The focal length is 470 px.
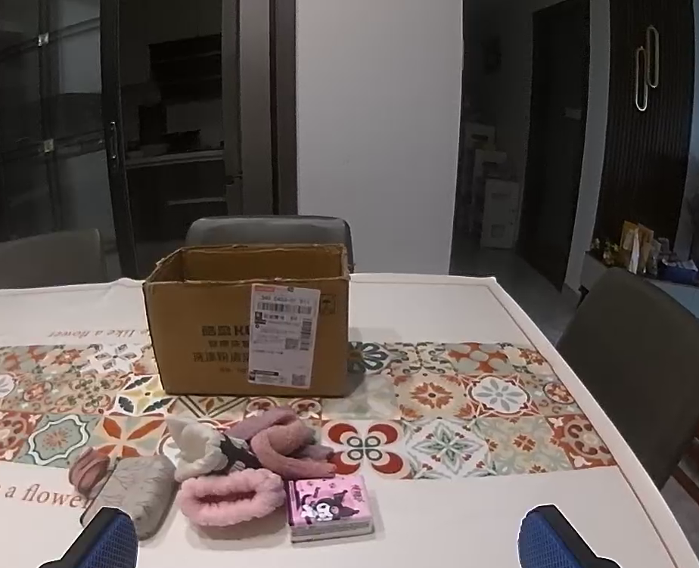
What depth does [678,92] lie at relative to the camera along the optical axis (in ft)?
7.14

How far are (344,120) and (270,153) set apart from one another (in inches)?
12.66

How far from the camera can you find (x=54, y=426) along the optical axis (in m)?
0.47

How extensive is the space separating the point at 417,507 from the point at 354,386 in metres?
0.21

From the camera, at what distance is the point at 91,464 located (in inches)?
14.82

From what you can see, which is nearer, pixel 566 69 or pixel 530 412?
pixel 530 412

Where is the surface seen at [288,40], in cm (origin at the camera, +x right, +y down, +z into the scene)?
(-20.2, -88.7, 150.7)

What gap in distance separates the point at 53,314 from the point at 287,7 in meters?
1.30

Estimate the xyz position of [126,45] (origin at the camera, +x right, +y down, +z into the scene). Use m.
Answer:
(-1.788, -2.107, 3.240)

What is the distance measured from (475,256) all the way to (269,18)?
2.56 m

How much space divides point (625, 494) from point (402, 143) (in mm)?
1456

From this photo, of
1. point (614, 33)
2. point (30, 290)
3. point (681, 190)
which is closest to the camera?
point (30, 290)

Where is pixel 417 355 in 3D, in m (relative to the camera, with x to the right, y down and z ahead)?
(0.098, 0.100, 0.655)

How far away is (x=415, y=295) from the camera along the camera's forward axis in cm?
87.1

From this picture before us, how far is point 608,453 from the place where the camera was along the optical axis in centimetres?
45.3

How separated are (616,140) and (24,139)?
3.05 meters

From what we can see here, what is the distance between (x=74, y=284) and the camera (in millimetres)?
937

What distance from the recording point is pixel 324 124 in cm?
162.1

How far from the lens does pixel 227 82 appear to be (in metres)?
1.78

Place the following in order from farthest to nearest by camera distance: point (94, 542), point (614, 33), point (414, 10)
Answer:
point (614, 33) > point (414, 10) > point (94, 542)

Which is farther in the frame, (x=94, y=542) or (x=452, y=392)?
(x=452, y=392)

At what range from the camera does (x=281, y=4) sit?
1457mm

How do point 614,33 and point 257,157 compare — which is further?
point 614,33
